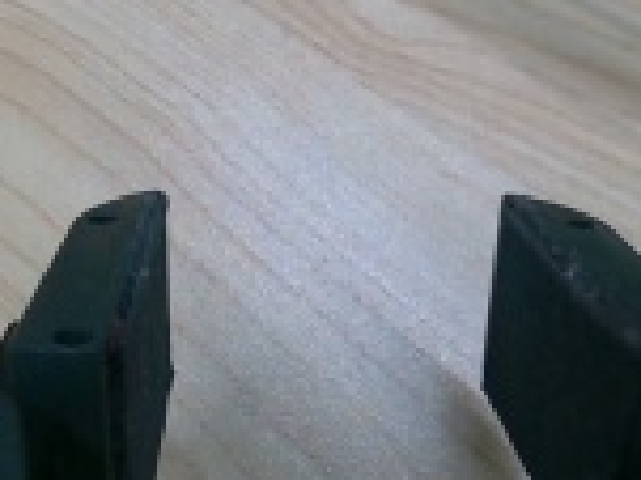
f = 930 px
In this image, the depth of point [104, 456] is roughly 7 centimeters.
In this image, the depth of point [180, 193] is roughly 13 centimeters.
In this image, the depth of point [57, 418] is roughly 7 centimeters.
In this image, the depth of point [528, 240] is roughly 9 centimeters.
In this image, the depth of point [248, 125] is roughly 14 centimeters.
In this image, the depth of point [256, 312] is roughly 12 centimeters.
